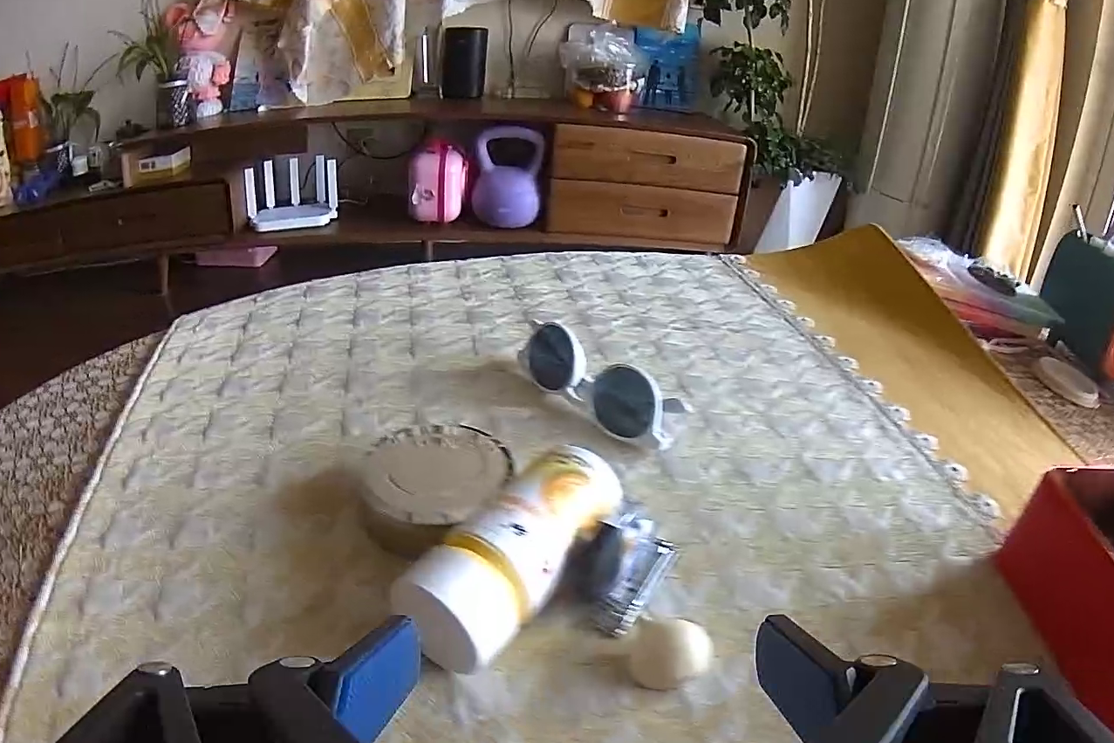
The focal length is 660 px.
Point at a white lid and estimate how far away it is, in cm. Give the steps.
Pixel: (462, 606)
Edge pixels: (416, 562), (498, 653)
Apparent size = √((498 − 416)² + (653 − 562)²) = 122 px
Actual size ≈ 4.4 cm
Distance from the camera = focal length × actual size ÷ apparent size = 660 × 4.4 ÷ 122 = 23.8 cm
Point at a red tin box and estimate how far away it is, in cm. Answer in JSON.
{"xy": [1068, 610], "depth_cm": 25.9}
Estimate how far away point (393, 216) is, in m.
1.59
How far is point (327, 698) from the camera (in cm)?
9.9
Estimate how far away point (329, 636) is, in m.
0.25
